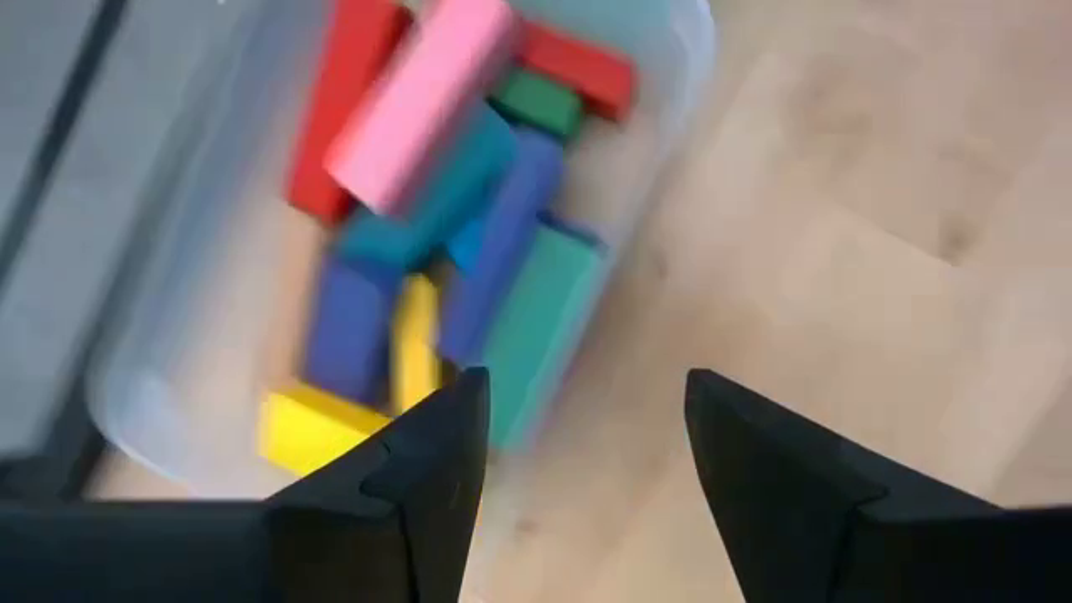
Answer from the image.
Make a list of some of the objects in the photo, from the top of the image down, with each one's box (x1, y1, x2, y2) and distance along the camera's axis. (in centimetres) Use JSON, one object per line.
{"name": "pink block", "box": [325, 0, 519, 214], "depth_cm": 16.3}
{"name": "red block", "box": [288, 0, 412, 226], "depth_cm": 17.1}
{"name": "clear plastic container", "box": [89, 0, 715, 497], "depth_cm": 23.1}
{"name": "red block", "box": [521, 20, 635, 122], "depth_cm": 17.3}
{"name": "green block", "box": [489, 69, 583, 142], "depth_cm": 17.4}
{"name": "teal block", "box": [335, 104, 516, 271], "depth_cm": 17.4}
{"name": "blue block", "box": [439, 129, 564, 367], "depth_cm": 16.2}
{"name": "blue block", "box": [447, 218, 484, 273], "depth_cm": 17.3}
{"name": "green block", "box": [482, 226, 603, 449], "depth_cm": 17.1}
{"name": "blue block", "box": [302, 255, 404, 404], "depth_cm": 17.5}
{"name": "yellow block", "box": [390, 275, 442, 414], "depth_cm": 17.6}
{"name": "yellow block", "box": [260, 384, 390, 477], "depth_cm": 17.3}

